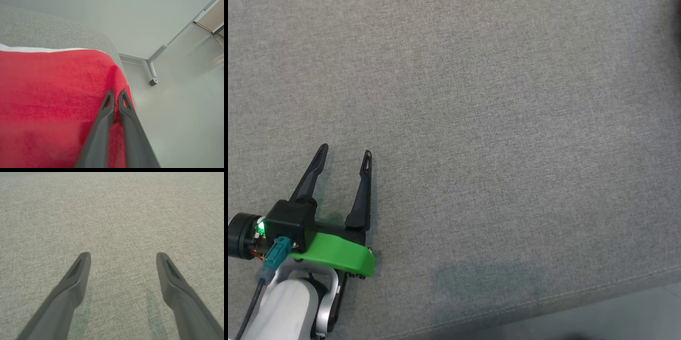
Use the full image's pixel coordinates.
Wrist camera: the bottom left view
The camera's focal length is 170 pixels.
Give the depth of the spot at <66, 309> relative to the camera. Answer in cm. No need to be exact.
Approximately 8 centimeters.

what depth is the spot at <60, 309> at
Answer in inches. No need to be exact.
Around 3 inches.

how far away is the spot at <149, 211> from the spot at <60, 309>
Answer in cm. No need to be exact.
The distance is about 16 centimeters.

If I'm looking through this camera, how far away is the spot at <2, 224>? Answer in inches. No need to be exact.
The spot at <2, 224> sits about 6 inches away.

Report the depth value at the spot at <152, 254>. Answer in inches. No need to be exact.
Approximately 6 inches.

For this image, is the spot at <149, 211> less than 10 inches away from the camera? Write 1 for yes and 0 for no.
1

